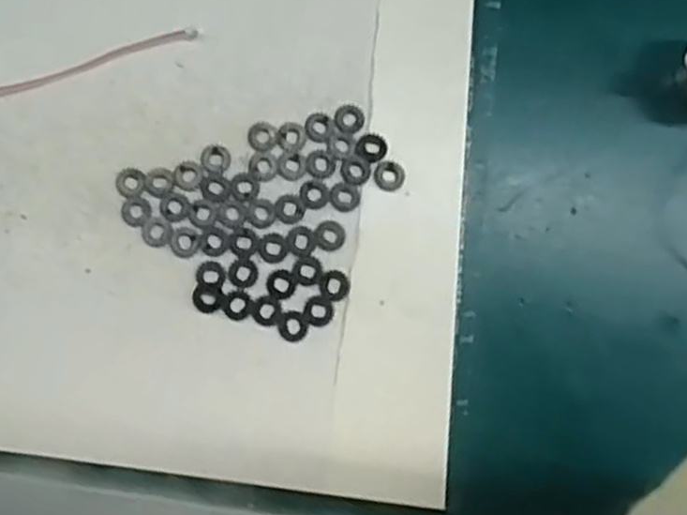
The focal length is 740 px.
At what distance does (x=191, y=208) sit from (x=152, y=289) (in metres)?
0.03

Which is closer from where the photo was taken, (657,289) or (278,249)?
(278,249)

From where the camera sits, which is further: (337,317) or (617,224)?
(617,224)

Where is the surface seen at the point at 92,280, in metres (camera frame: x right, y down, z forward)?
(-0.085, 0.008, 0.243)

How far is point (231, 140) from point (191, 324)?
2.57 inches

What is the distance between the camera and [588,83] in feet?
0.95

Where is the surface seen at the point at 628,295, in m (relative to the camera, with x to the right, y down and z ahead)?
(0.096, 0.011, 0.288)

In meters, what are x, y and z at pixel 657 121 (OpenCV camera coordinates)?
(0.112, -0.052, 0.297)

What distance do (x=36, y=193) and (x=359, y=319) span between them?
0.394 feet

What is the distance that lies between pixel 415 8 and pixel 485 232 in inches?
3.35

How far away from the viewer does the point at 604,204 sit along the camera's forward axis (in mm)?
289

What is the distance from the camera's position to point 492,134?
27.9 centimetres

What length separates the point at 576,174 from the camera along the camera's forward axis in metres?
0.29

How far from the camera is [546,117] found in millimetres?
285

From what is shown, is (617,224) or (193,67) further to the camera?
(617,224)

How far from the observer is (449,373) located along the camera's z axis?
0.27 m

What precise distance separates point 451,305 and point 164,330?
99mm

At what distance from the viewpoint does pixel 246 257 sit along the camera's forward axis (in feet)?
0.83

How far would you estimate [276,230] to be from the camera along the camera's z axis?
25.8 centimetres

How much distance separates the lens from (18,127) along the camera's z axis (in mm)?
241

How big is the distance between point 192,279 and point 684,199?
0.18 m
